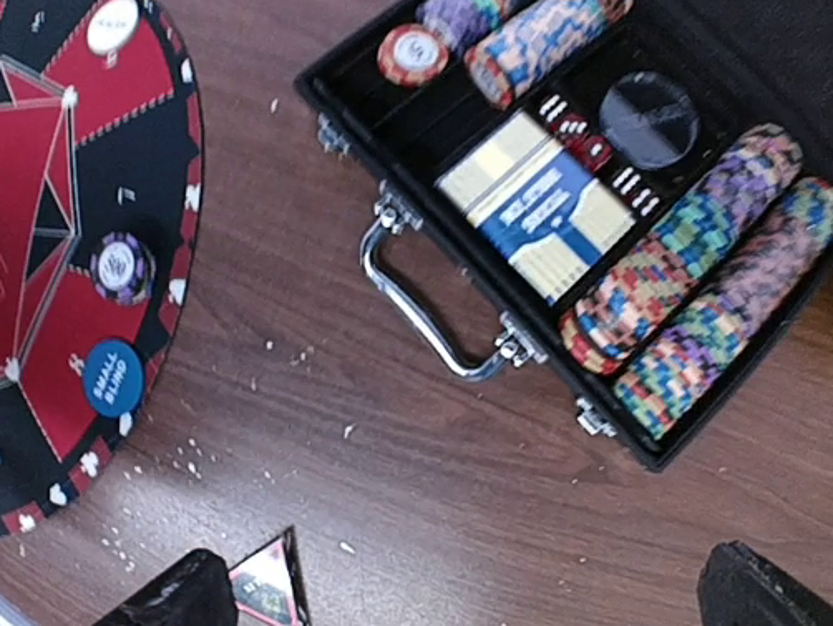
From the camera's view, which side of the blue disc, right or left, is nearer to the gripper?
right
If the image were rotated by two quarter turns, would the blue disc sit on the right or left?
right
